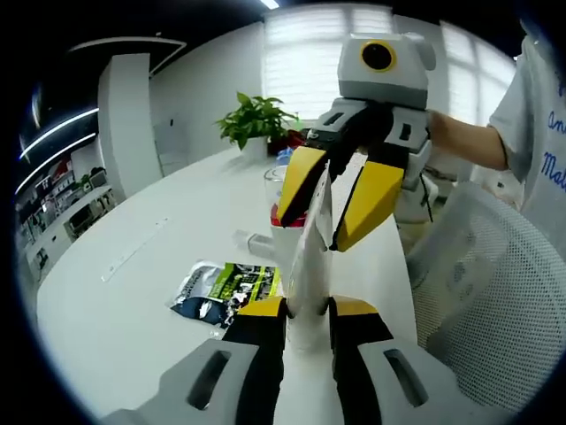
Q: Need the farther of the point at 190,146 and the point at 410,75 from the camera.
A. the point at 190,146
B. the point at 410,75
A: A. the point at 190,146
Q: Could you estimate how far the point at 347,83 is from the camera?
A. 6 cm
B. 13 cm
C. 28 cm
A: B. 13 cm
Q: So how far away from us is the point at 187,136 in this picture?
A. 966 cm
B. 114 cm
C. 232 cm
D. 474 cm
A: C. 232 cm
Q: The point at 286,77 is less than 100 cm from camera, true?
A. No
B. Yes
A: A. No
